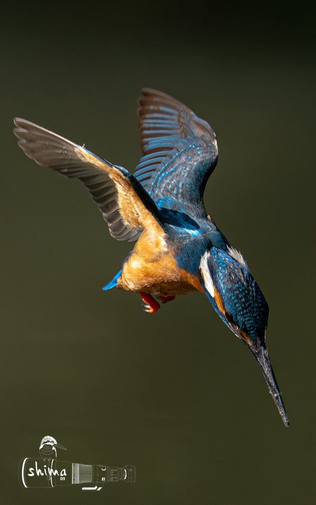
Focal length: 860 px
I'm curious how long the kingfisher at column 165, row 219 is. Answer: I make the kingfisher at column 165, row 219 about 17cm.
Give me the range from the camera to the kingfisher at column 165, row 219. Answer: Approximately 37cm.
